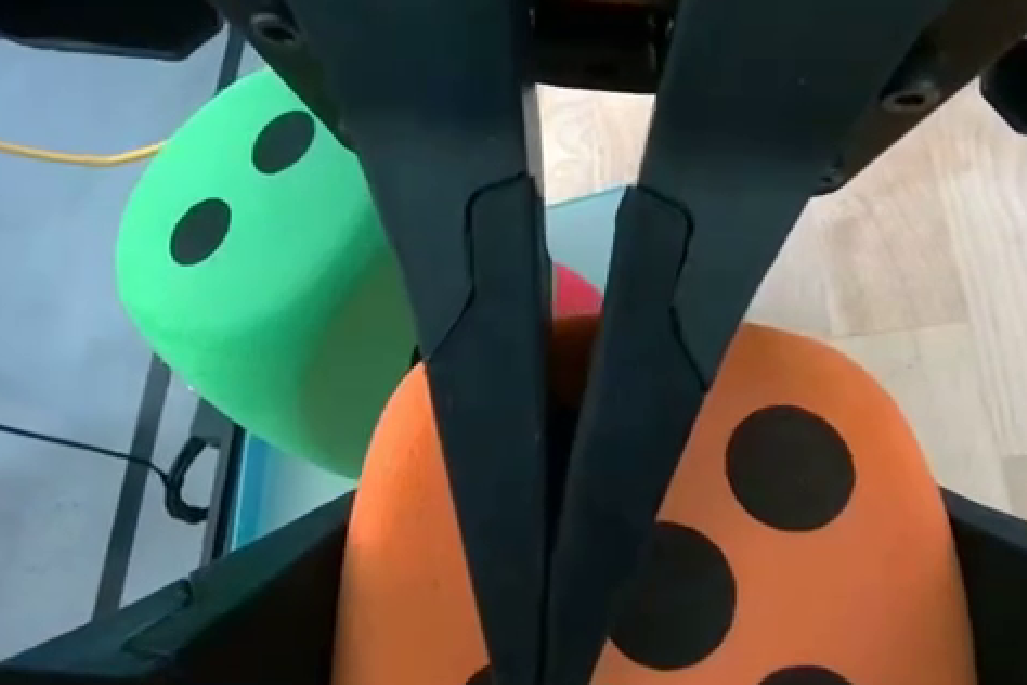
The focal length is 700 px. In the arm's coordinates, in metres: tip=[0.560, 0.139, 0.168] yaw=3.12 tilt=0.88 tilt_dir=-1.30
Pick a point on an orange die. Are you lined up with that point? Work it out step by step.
Orange die: pixel (746, 556)
Where the gripper would land if lowered straight down: (640, 508)
Offset right in the image ≈ 0.017 m
Offset up in the image ≈ -0.013 m
Image right, in the arm's axes = (cos(yaw), sin(yaw)) = (cos(3.12), sin(3.12)) = (-1.000, 0.022)
Image up, in the arm's axes = (-sin(yaw), cos(yaw)) = (-0.022, -1.000)
Move = offset right × image right + offset up × image up = 0.017 × (-1.000, 0.022) + (-0.013) × (-0.022, -1.000) = (-0.017, 0.013) m
New position = tip + move = (0.560, 0.139) + (-0.017, 0.013) = (0.543, 0.152) m
Distance to move = √((-0.017)² + 0.013²) = 0.021 m
Lined up (within 0.02 m)? 0.021 ≥ 0.02, so no
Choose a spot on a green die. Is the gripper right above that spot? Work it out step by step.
Green die: pixel (258, 263)
Where the gripper would land if lowered straight down: (640, 508)
Offset right in the image ≈ -0.072 m
Offset up in the image ≈ 0.054 m
Image right, in the arm's axes = (cos(yaw), sin(yaw)) = (cos(3.12), sin(3.12)) = (-1.000, 0.022)
Image up, in the arm's axes = (-sin(yaw), cos(yaw)) = (-0.022, -1.000)
Move = offset right × image right + offset up × image up = -0.072 × (-1.000, 0.022) + 0.054 × (-0.022, -1.000) = (0.071, -0.056) m
New position = tip + move = (0.560, 0.139) + (0.071, -0.056) = (0.631, 0.083) m
Distance to move = √(0.071² + (-0.056)²) = 0.090 m
Lined up (within 0.02 m)? 0.090 ≥ 0.02, so no
